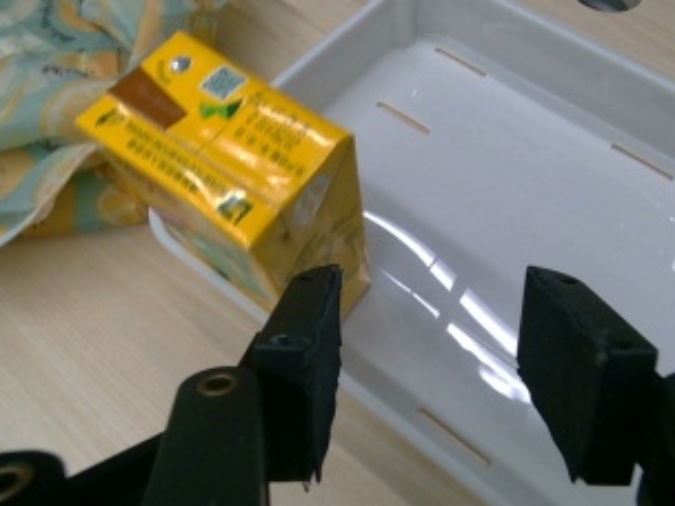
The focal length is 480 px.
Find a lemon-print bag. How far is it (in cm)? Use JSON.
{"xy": [18, 61], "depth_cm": 20.5}
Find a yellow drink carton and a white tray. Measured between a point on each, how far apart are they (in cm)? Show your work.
Yellow drink carton: at (238, 163), depth ≈ 12.2 cm
White tray: at (545, 160), depth ≈ 25.2 cm
Difference in the image plane ≈ 12.5 cm
Depth difference = 25.2 - 12.2 = 13.0 cm
Total distance = sqrt(difference in the image plane^2 + depth difference^2) = sqrt(12.5^2 + 13.0^2) = 18.0 cm
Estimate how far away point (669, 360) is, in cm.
20.8
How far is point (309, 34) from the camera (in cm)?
29.2
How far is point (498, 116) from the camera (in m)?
0.265
